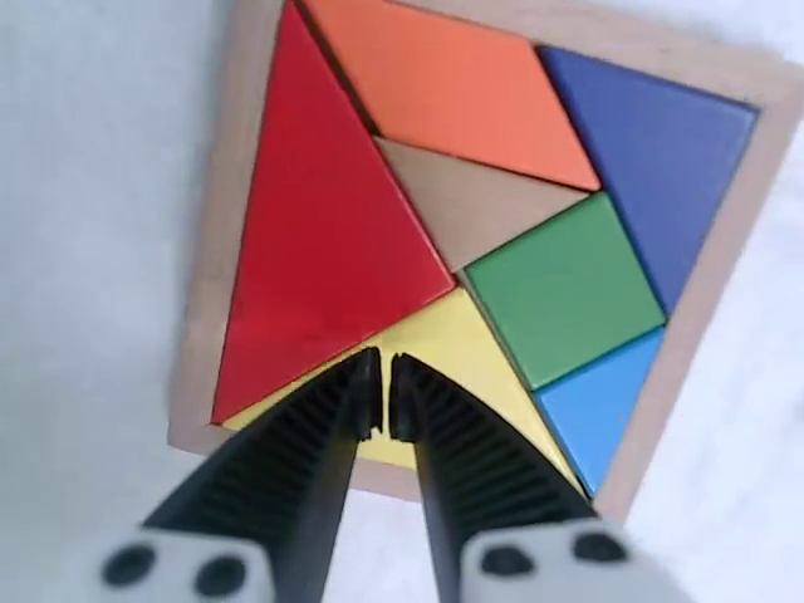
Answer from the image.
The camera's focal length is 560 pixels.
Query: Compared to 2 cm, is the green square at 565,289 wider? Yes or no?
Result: Yes
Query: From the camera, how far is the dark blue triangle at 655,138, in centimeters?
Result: The camera is 12.1 cm from the dark blue triangle at 655,138.
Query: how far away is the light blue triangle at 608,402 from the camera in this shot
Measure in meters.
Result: About 0.137 m from the camera.
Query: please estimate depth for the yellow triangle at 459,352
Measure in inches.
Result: Maybe 5.3 in.
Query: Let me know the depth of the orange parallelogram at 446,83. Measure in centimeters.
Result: I'd estimate 11.8 cm.
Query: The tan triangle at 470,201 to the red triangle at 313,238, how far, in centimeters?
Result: Around 3.6 cm, point to point.
